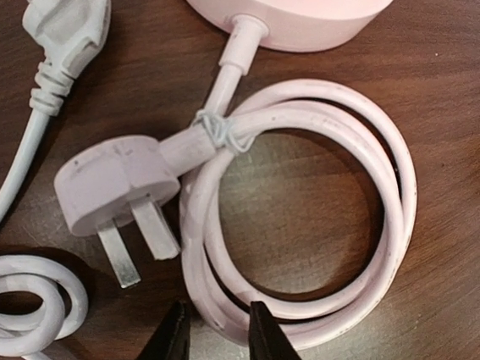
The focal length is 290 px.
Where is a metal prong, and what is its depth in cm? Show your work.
Pixel: (161, 241)
Edges: (140, 198), (170, 258)
Apparent span = sqrt((170 - 140)^2 + (258 - 198)^2) = 67 px
Real span: about 1.8 cm
Distance = focal length * real span / apparent span = 290 * 1.8 / 67 = 7.8 cm
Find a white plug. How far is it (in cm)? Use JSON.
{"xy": [67, 17], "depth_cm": 8.0}
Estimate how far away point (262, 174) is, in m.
0.11
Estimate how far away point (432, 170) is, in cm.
11.3
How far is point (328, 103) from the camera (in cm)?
10.8
